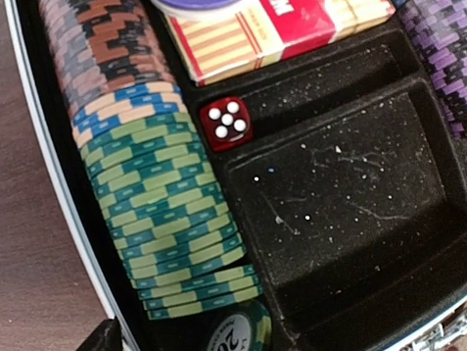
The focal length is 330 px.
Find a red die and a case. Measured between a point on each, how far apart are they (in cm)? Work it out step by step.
Red die: pixel (226, 122), depth ~ 11.4 cm
Case: pixel (378, 291), depth ~ 10.9 cm
Gap in the image plane ~ 8.9 cm
Depth gap = 11.4 - 10.9 = 0.5 cm
Distance = sqrt(gap in the image plane**2 + depth gap**2) = sqrt(8.9**2 + 0.5**2) = 8.9 cm
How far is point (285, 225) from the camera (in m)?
0.126
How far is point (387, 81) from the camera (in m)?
0.128
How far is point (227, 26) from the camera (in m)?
0.113
